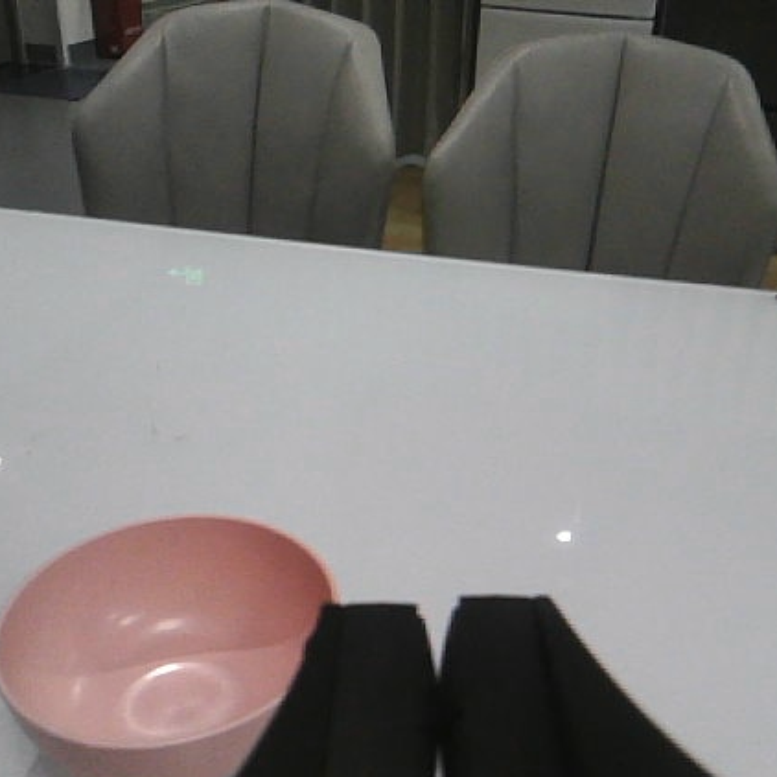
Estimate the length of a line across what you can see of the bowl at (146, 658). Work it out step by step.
Actual span ~ 12.9 cm
Edge pixels: (73, 773), (221, 518)
Span in the image = sqrt((221 - 73)**2 + (773 - 518)**2) = 295 px
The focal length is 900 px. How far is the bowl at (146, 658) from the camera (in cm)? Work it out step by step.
Distance from the camera = focal length * actual span / span in the image = 900 * 12.9 / 295 = 39.4 cm
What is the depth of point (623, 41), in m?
1.224
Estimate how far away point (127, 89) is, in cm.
128.9
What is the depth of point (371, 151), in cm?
122.4
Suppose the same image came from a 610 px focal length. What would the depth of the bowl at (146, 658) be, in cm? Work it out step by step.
Distance from the camera = focal length * actual span / span in the image = 610 * 12.9 / 295 = 26.7 cm
